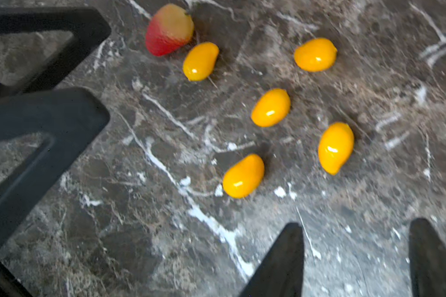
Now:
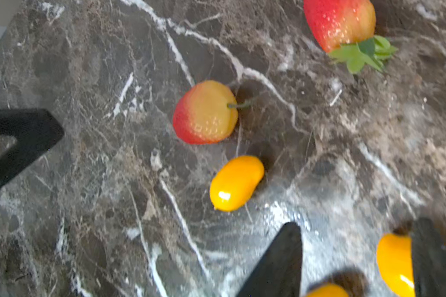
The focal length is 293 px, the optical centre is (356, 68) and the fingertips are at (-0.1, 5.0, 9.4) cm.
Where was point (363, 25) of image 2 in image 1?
out of view
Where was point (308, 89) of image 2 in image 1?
out of view
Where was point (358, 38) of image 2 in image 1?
out of view
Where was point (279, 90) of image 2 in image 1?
[219, 2]
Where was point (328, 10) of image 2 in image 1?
out of view
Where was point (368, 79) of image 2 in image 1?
out of view
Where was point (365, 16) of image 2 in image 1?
out of view
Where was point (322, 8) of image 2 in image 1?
out of view
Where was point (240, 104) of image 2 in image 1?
[194, 19]
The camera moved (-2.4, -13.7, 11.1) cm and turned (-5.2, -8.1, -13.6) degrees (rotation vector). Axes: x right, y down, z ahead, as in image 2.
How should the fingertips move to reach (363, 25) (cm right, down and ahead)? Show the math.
Same point in image 1: out of view, so can't triangulate
Estimated depth ~ 17.0 cm
Right of the camera ~ 0.4 cm
Down from the camera ~ -2.3 cm
From the fingertips = (right, down, depth) - fingertips = (0.4, -2.3, 17.0) - (-0.1, 5.0, 9.4) = (0.5, -7.3, 7.6) cm
Would the fingertips close on that exact spot? no
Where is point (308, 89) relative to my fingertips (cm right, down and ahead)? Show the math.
Same point in image 1: out of view, so can't triangulate
Estimated depth ~ 20.3 cm
Right of the camera = (x - centre x) * depth / focal length = (308 - 356) * 20.3 / 293 = -3.3 cm
Down from the camera = (y - centre y) * depth / focal length = (89 - 68) * 20.3 / 293 = 1.5 cm
From the fingertips = (right, down, depth) - fingertips = (-3.3, 1.5, 20.3) - (-0.1, 5.0, 9.4) = (-3.2, -3.5, 10.9) cm
Would the fingertips close on that exact spot? no
